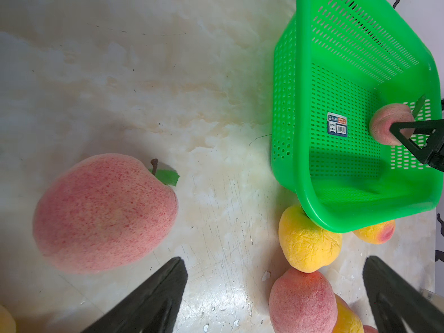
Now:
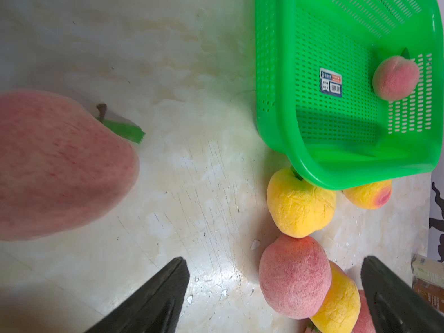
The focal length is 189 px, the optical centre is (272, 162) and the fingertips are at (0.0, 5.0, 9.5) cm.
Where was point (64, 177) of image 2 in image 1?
[134, 227]
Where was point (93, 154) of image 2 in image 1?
[153, 207]
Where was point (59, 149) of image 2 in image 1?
[133, 205]
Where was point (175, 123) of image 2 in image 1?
[204, 166]
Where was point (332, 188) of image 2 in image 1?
[338, 231]
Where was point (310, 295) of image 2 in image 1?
[318, 330]
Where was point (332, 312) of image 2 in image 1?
out of view
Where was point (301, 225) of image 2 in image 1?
[310, 261]
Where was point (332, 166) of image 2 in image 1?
[337, 208]
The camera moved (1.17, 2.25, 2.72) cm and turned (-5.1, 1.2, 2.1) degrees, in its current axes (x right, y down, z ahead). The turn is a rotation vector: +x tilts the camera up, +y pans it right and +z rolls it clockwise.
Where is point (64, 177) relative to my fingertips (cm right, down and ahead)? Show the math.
Same point in image 1: (134, 227)
Lens distortion: small
Without the rotation = (134, 227) rotated by (5.1, -1.2, -2.1) degrees = (134, 215)
Disparity in x = 134 - 64 = 70 px
Pixels from centre = 134 - 272 = -138 px
Depth = (focal length * move right - pixels from centre * move ahead) / disparity = (189 * 1.17 - (-138) * 2.72) / 70 = (221.13 - (-375.36)) / 70 = 596.49 / 70 = 8.5 cm
Right of the camera = (x - centre x) * depth / focal length = (64 - 272) * 8.5 / 189 = -9.4 cm
Down from the camera = (y - centre y) * depth / focal length = (177 - 162) * 8.5 / 189 = 0.7 cm
Offset = (right, down, depth) - fingertips = (-9.4, 0.7, 8.5) - (0.0, 5.0, 9.5) = (-9.4, -4.3, -1.0) cm
Between the fingers? no
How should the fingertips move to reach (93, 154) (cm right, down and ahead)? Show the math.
Same point in image 1: (153, 207)
Lens distortion: small
Without the rotation = (153, 207) rotated by (5.1, -1.2, -2.1) degrees = (151, 194)
Disparity in x = 151 - 93 = 58 px
Pixels from centre = 151 - 272 = -121 px
Depth = (focal length * move right - pixels from centre * move ahead) / disparity = (189 * 1.17 - (-121) * 2.72) / 58 = (221.13 - (-329.12)) / 58 = 550.25 / 58 = 9.5 cm
Right of the camera = (x - centre x) * depth / focal length = (93 - 272) * 9.5 / 189 = -9.0 cm
Down from the camera = (y - centre y) * depth / focal length = (154 - 162) * 9.5 / 189 = -0.4 cm
Offset = (right, down, depth) - fingertips = (-9.0, -0.4, 9.5) - (0.0, 5.0, 9.5) = (-9.0, -5.4, 0.0) cm
Between the fingers? no
